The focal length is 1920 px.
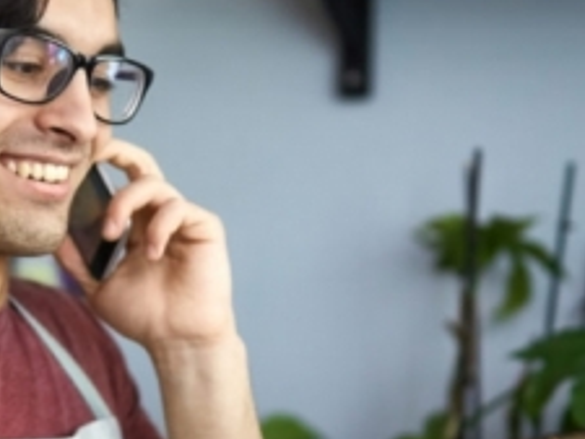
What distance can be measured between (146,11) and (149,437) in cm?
85

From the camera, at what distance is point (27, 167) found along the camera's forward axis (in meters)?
1.51

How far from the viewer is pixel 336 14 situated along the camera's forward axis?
2167 millimetres

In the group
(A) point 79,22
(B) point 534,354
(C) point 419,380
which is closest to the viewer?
(A) point 79,22

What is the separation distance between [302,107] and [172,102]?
21 centimetres

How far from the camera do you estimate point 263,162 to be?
233 cm

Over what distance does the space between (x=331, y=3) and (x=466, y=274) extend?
346 millimetres

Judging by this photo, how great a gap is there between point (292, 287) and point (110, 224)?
2.43 feet

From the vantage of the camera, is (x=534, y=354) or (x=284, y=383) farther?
(x=284, y=383)

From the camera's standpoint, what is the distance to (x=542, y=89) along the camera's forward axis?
6.88 feet

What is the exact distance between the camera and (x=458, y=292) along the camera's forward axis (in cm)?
216

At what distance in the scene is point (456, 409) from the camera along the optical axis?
2055mm

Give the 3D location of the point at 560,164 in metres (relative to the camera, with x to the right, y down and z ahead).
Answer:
(0.29, -0.06, 2.09)

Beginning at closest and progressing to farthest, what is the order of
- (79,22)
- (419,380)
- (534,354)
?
(79,22) → (534,354) → (419,380)

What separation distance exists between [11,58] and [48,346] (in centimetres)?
29

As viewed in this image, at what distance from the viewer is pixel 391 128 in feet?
7.23

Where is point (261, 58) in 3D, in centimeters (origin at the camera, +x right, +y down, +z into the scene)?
(-4, -19, 231)

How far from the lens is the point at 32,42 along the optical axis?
1484 millimetres

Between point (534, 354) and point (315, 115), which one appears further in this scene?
point (315, 115)

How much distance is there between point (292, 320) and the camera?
2.31m

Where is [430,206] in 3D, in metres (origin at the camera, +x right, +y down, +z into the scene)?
(0.16, -0.01, 2.18)

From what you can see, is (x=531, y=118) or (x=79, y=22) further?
(x=531, y=118)

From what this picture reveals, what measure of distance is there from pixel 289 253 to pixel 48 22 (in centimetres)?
86
